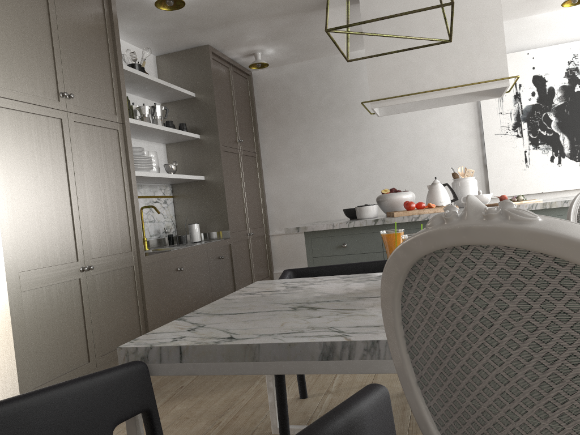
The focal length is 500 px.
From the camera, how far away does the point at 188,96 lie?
4.43 m

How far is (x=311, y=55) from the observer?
16.7 feet

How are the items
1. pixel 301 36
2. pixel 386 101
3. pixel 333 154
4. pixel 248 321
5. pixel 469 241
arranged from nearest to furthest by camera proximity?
pixel 469 241 → pixel 248 321 → pixel 386 101 → pixel 301 36 → pixel 333 154

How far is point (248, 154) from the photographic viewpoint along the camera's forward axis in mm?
5157

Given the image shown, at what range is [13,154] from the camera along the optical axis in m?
2.31

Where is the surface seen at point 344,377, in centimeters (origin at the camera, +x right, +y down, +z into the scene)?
(27, 78, 244)

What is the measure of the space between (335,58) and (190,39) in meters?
1.59

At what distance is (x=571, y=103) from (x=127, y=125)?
3.84 m

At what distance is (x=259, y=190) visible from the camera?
5374mm

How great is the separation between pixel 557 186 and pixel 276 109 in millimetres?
2839

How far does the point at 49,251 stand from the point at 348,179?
3297 mm

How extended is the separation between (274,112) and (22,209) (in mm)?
3413

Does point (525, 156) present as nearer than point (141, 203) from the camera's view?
No

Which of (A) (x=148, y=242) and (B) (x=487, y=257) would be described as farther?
(A) (x=148, y=242)

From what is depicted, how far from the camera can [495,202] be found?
4782 mm

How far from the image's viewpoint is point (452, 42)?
11.0ft

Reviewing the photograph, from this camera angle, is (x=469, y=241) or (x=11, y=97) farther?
(x=11, y=97)

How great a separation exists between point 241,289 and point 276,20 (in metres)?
2.96

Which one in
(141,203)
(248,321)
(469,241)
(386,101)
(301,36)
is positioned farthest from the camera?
(301,36)

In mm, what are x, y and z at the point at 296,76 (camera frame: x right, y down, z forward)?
(69, -1483, 5292)

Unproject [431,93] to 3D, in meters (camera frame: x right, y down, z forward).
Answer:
(0.95, -0.84, 3.39)

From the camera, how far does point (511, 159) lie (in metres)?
4.69

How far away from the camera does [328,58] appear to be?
5.19 m
